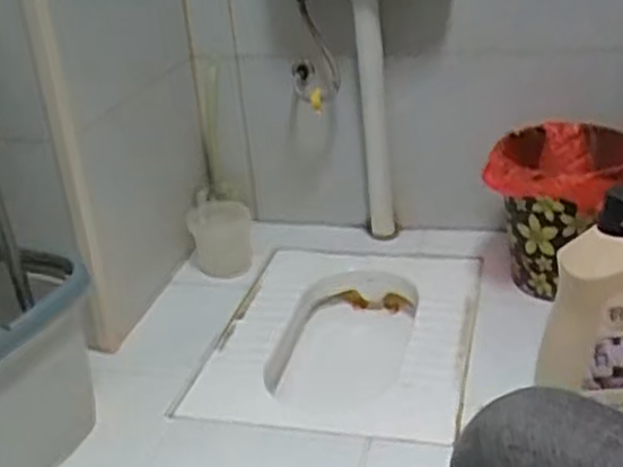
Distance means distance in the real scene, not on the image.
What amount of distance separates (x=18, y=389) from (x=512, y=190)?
842mm

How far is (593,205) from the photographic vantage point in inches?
53.37

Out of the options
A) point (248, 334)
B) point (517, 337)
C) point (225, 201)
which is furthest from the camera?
point (225, 201)

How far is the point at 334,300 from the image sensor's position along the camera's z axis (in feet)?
5.383

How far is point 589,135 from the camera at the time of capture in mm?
1484

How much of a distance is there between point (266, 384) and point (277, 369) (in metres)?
0.096

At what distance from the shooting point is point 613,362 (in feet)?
3.283

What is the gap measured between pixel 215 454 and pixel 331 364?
13.01 inches

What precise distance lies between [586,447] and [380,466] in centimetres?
66.6

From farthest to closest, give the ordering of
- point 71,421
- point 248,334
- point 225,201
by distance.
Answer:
point 225,201
point 248,334
point 71,421

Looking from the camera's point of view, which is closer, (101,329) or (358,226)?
(101,329)

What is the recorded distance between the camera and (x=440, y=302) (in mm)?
1520

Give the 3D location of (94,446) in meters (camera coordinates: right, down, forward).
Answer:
(-0.309, 0.303, 1.173)

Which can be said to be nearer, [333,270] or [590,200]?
[590,200]

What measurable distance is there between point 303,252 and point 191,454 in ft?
2.066

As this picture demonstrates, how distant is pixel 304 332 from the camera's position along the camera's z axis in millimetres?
1535

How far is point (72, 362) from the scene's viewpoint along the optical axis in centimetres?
115.5

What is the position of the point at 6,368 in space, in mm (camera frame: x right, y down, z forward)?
(-379, 168, 1026)

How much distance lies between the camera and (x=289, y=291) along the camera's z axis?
63.81 inches

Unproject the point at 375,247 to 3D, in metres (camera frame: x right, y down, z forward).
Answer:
(0.137, 0.030, 1.752)

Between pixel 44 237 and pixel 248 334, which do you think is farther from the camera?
pixel 248 334

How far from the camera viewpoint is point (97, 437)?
46.57 inches
